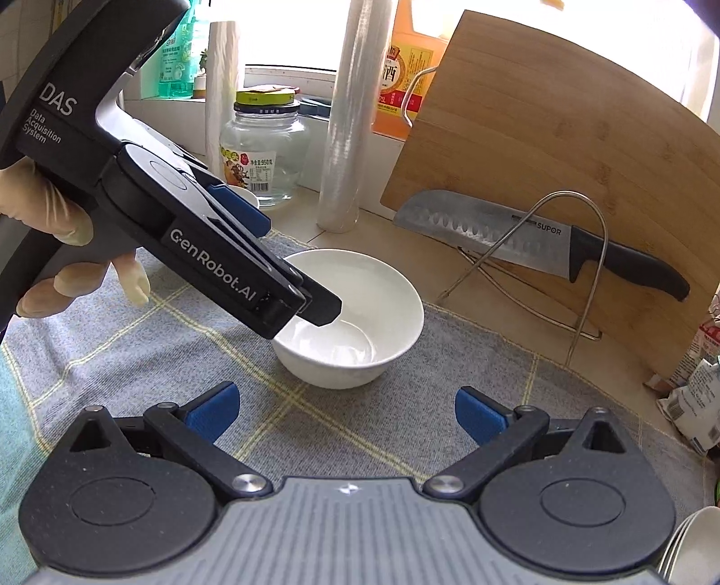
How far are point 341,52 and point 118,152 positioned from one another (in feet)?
0.913

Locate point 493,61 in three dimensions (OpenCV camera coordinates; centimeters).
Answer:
(14.4, -24.2, 24.0)

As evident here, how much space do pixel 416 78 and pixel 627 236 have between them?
0.263m

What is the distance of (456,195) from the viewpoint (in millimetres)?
286

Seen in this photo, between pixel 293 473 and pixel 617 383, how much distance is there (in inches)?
13.12

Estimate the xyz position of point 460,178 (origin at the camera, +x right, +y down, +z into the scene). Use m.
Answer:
(0.106, -0.122, 0.287)

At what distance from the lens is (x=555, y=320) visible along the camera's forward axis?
31.5 centimetres

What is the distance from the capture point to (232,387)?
4.76 inches

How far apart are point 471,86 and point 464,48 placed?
0.048 m

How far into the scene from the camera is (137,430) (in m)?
0.075

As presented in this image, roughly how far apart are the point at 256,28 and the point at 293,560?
77.3cm

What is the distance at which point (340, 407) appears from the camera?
21.9 cm

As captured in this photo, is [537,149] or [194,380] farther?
[537,149]

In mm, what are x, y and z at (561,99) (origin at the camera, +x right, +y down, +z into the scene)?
(199, -193, 218)

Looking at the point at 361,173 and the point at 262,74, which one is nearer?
the point at 361,173

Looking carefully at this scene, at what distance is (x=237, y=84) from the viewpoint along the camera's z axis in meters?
0.368

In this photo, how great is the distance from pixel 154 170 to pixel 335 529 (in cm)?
11.2

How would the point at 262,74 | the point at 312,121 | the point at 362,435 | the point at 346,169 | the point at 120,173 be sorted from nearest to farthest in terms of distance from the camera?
the point at 120,173
the point at 362,435
the point at 346,169
the point at 312,121
the point at 262,74

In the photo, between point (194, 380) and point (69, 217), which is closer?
point (69, 217)

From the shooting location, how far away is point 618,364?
287 millimetres

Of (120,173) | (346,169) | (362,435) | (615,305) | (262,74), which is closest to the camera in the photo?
(120,173)

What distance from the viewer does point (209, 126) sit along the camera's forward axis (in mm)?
400

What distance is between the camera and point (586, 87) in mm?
200
